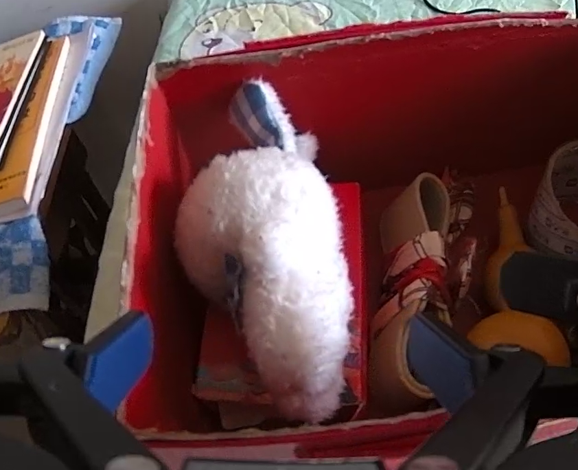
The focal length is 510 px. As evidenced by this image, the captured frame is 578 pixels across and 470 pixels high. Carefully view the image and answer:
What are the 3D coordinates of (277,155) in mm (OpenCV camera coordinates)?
(-5, -34, 221)

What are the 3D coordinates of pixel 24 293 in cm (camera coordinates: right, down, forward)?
(-20.1, 4.7, 35.1)

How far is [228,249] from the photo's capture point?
0.652ft

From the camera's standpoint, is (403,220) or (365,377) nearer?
(365,377)

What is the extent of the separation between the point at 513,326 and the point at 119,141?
733 millimetres

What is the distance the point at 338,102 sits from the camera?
0.274 metres

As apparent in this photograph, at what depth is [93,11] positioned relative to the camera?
0.625 meters

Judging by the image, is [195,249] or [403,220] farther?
[403,220]

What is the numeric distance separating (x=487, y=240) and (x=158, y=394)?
21.9 cm

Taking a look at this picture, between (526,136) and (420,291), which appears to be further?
(526,136)

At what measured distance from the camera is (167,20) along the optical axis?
0.515 meters

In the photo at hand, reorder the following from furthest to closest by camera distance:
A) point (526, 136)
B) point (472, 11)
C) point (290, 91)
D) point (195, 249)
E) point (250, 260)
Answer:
point (472, 11) → point (526, 136) → point (290, 91) → point (195, 249) → point (250, 260)

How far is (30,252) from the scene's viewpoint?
36.6 cm

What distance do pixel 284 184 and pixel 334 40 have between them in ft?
0.291

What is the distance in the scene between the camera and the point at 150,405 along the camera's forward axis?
6.60 inches

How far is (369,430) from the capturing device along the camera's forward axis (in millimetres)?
142

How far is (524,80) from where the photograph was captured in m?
0.271

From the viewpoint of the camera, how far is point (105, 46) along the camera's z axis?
1.773 ft

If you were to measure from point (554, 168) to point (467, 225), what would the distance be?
0.218 feet

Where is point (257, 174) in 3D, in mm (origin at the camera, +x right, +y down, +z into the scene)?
(-13, -25, 206)

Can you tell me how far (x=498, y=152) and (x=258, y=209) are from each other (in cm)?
19.9

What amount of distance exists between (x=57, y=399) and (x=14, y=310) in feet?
1.050

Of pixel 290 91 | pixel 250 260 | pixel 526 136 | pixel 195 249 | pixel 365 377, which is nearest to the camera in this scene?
pixel 250 260
